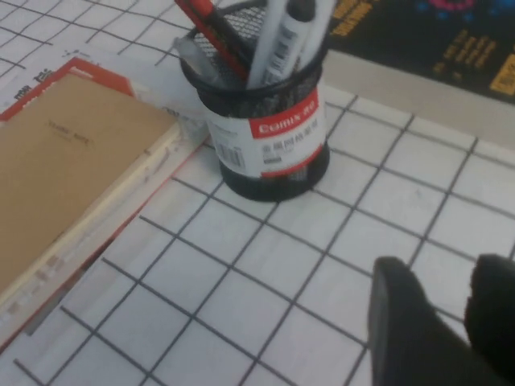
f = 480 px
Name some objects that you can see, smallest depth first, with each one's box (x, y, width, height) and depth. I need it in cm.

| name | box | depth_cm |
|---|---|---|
| white marker | [262, 0, 53, 86] | 25.4 |
| white marker | [247, 0, 40, 89] | 27.2 |
| white marker | [299, 0, 38, 69] | 27.4 |
| white marker | [173, 37, 54, 51] | 28.9 |
| black mesh pen holder | [181, 0, 149, 202] | 29.4 |
| red pen | [175, 0, 78, 80] | 30.7 |
| black printed box | [330, 0, 185, 104] | 35.7 |
| brown notebook | [0, 75, 175, 218] | 37.7 |

